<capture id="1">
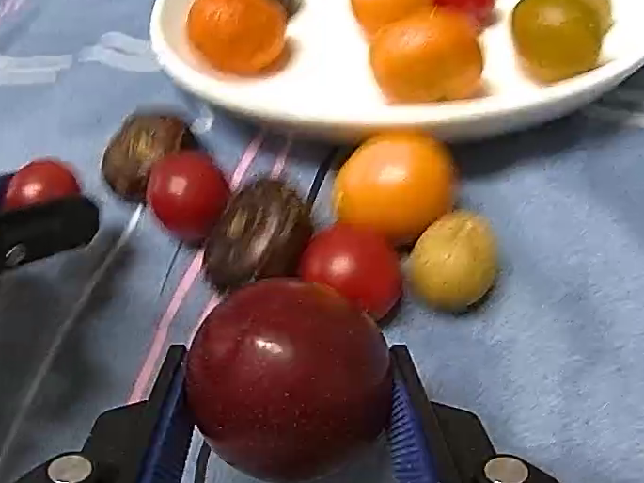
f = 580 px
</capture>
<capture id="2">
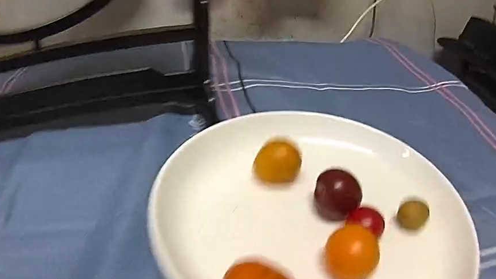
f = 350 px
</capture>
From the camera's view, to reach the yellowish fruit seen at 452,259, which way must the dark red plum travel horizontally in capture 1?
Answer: right
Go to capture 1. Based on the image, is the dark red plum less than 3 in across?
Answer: yes
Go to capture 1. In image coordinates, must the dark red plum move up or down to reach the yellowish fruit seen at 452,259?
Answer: up
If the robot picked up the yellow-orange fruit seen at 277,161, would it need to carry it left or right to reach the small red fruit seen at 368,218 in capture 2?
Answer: right
